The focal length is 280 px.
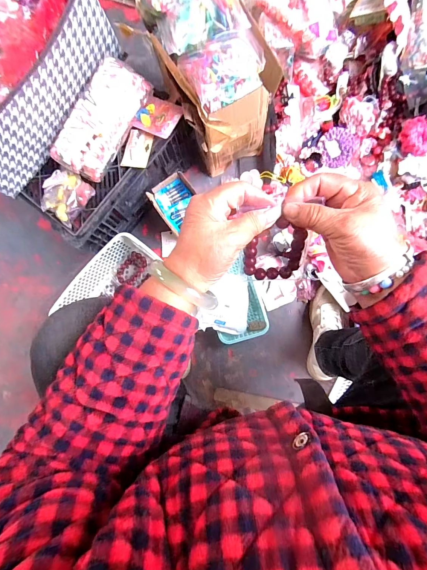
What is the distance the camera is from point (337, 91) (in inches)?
30.06

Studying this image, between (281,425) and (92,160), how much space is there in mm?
573

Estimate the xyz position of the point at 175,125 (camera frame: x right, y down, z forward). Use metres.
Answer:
(-0.080, -0.334, 0.598)

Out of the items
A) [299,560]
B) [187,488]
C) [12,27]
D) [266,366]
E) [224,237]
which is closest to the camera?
[299,560]

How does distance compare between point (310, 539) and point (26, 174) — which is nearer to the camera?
point (310, 539)

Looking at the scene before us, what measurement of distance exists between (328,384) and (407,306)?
22.55 inches

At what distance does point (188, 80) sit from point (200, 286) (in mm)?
462

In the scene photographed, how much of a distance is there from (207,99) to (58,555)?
62.1 cm

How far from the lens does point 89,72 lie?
57.4 cm

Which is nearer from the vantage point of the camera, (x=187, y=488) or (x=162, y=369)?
(x=187, y=488)

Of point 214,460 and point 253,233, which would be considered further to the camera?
point 253,233

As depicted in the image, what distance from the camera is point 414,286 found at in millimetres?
220

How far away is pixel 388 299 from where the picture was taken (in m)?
0.231

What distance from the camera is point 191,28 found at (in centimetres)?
49.2

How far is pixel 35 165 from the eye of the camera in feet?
1.994

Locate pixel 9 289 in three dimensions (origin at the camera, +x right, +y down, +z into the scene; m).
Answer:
(-0.584, 0.013, 0.823)

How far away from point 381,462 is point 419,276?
0.142m

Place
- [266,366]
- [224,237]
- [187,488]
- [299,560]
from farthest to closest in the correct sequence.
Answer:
[266,366] > [224,237] > [187,488] > [299,560]

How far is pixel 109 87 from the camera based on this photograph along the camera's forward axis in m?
0.559

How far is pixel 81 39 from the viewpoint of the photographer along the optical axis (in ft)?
1.682

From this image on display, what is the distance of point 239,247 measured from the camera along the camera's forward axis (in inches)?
9.53

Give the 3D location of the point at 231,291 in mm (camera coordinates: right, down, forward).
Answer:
(45, 17, 691)

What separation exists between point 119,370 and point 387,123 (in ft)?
2.894
